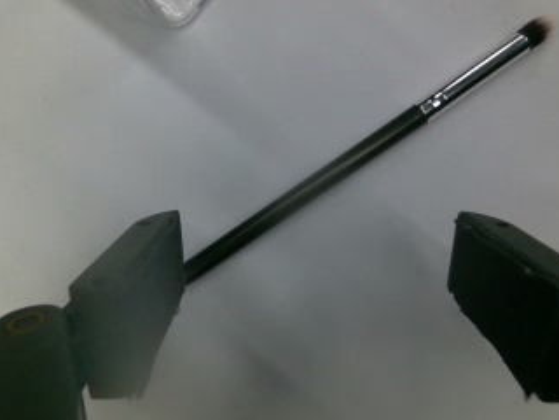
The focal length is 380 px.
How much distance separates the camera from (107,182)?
0.134 metres

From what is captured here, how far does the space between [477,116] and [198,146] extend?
0.312 ft

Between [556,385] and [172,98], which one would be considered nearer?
[556,385]

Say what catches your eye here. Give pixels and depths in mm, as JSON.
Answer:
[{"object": "thin black makeup brush", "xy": [350, 161], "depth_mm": 125}]

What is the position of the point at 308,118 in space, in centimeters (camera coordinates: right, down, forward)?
(1.0, -3.1, 12.9)

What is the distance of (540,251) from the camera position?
0.242ft

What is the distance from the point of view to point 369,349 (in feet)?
0.425

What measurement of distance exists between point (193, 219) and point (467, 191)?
0.307 feet

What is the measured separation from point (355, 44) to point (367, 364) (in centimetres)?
10.9

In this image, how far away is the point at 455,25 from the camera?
0.125 metres

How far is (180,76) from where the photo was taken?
0.132 m

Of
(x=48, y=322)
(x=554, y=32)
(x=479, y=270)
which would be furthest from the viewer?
(x=554, y=32)

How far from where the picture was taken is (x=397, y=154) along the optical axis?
0.127 m

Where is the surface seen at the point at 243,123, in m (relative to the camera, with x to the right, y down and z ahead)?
(-0.012, -0.030, 0.131)

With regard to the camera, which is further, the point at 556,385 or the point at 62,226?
the point at 62,226

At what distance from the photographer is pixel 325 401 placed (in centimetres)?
13.1

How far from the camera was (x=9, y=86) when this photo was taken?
136 mm

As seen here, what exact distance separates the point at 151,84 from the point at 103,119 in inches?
0.82
